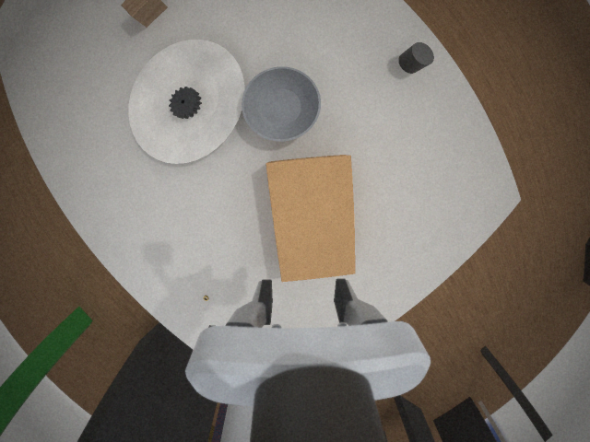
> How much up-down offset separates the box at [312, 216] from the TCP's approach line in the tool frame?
0.5 cm up.
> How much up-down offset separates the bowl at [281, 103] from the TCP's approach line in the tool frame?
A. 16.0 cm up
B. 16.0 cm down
A.
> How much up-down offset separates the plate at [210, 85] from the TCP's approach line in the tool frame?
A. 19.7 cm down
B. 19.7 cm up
B.
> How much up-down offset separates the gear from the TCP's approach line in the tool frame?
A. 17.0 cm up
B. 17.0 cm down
A.
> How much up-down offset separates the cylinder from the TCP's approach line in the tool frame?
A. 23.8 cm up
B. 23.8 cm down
A.
